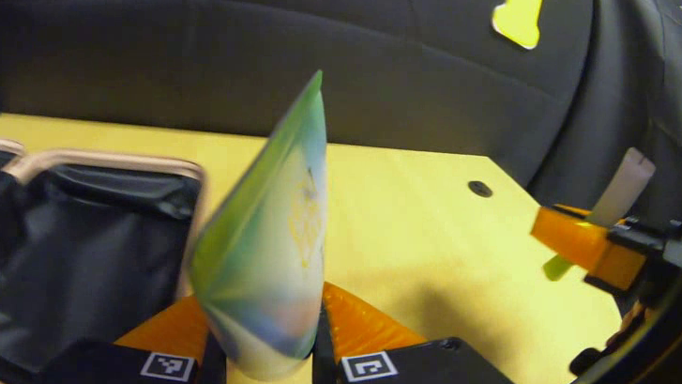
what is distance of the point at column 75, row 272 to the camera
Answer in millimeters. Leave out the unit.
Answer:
200
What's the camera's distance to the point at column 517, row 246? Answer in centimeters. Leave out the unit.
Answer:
41.5
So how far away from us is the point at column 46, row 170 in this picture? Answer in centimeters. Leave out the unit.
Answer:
22.9
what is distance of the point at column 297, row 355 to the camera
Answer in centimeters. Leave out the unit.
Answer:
8.9
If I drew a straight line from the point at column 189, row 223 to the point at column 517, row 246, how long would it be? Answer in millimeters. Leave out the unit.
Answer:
464
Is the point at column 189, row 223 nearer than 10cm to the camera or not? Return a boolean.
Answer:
False
